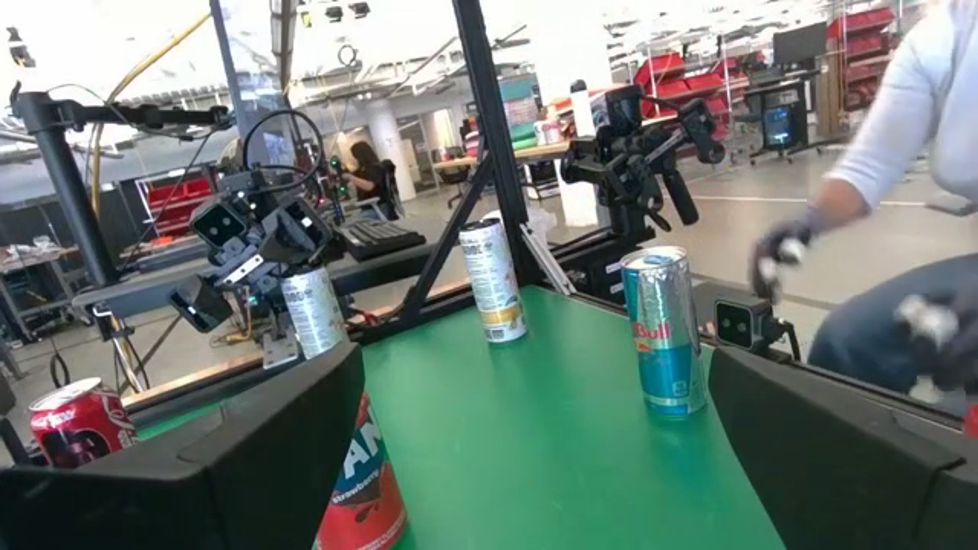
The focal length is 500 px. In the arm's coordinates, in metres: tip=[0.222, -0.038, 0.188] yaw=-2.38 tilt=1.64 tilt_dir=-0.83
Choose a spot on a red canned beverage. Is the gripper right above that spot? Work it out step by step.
Red canned beverage: at (364, 520)
Spot straight below the gripper: below the image
Gap right in the image ≈ -0.141 m
Gap up in the image ≈ 0.173 m
Image right, in the arm's axes = (cos(yaw), sin(yaw)) = (cos(-2.38), sin(-2.38)) = (-0.724, -0.690)
Image up, in the arm's axes = (-sin(yaw), cos(yaw)) = (0.690, -0.724)
Move = gap right × image right + gap up × image up = -0.141 × (-0.724, -0.690) + 0.173 × (0.690, -0.724) = (0.221, -0.028) m
Target = tip + move = (0.222, -0.038) + (0.221, -0.028) = (0.443, -0.066) m
Length of the move = √(0.221² + (-0.028)²) = 0.223 m
Lined up (within 0.02 m)? 0.223 ≥ 0.02, so no
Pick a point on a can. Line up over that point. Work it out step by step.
Can: at (653, 266)
Spot straight below the gripper: below the image
Gap right in the image ≈ 0.097 m
Gap up in the image ≈ 0.264 m
Image right, in the arm's axes = (cos(yaw), sin(yaw)) = (cos(-2.38), sin(-2.38)) = (-0.724, -0.690)
Image up, in the arm's axes = (-sin(yaw), cos(yaw)) = (0.690, -0.724)
Move = gap right × image right + gap up × image up = 0.097 × (-0.724, -0.690) + 0.264 × (0.690, -0.724) = (0.112, -0.258) m
Target = tip + move = (0.222, -0.038) + (0.112, -0.258) = (0.334, -0.296) m
Length of the move = √(0.112² + (-0.258)²) = 0.281 m
Lined up before the move (within 0.02 m)? 0.281 ≥ 0.02, so no
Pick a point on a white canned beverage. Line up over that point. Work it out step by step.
White canned beverage: at (307, 287)
Spot straight below the gripper: below the image
Gap right in the image ≈ -0.219 m
Gap up in the image ≈ 0.388 m
Image right, in the arm's axes = (cos(yaw), sin(yaw)) = (cos(-2.38), sin(-2.38)) = (-0.724, -0.690)
Image up, in the arm's axes = (-sin(yaw), cos(yaw)) = (0.690, -0.724)
Move = gap right × image right + gap up × image up = -0.219 × (-0.724, -0.690) + 0.388 × (0.690, -0.724) = (0.426, -0.130) m
Target = tip + move = (0.222, -0.038) + (0.426, -0.130) = (0.648, -0.168) m
Length of the move = √(0.426² + (-0.130)²) = 0.445 m
Lined up before the move (within 0.02 m)? 0.445 ≥ 0.02, so no
